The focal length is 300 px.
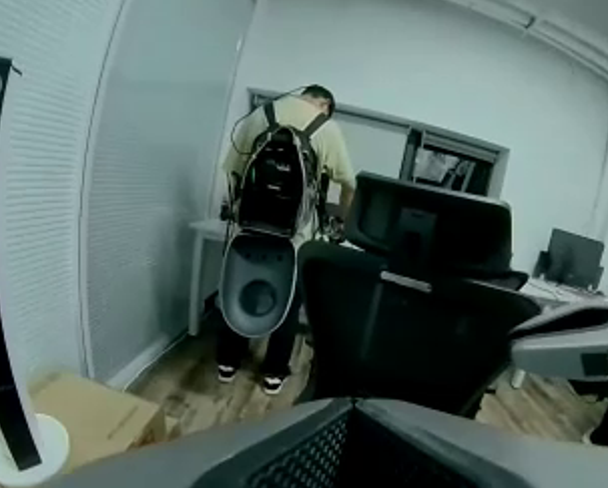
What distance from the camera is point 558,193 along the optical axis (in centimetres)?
209.7

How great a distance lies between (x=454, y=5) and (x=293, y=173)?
216.3 cm

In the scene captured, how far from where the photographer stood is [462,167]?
2.350 meters

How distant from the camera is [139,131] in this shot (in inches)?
48.58

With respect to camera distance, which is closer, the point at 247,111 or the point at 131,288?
the point at 131,288

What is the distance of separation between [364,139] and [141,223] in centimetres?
174.8

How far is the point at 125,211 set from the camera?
126.7cm

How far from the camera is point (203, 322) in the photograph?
221.0cm

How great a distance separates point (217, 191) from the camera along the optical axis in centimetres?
221.8

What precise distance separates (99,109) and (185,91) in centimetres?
63.6

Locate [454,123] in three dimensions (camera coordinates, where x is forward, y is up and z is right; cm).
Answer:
(215.0, 98.7, 117.8)

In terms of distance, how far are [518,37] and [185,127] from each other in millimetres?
2715

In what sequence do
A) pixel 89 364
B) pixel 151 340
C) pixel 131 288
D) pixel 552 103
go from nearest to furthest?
pixel 89 364, pixel 131 288, pixel 151 340, pixel 552 103

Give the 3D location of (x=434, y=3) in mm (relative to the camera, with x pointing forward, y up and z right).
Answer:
(1963, 2003, 986)

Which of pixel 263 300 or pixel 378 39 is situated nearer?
pixel 263 300

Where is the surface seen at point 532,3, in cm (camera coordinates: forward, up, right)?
(156.7, 191.0, 166.6)

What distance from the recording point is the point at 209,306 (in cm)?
240.0

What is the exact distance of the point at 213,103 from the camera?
184.5 cm

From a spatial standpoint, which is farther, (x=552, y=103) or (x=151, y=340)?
(x=552, y=103)

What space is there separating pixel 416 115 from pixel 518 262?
60.98 inches

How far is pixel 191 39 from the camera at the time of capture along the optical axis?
4.530 feet

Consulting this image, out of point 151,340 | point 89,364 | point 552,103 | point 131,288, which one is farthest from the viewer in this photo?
point 552,103

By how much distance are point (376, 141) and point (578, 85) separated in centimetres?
202.9
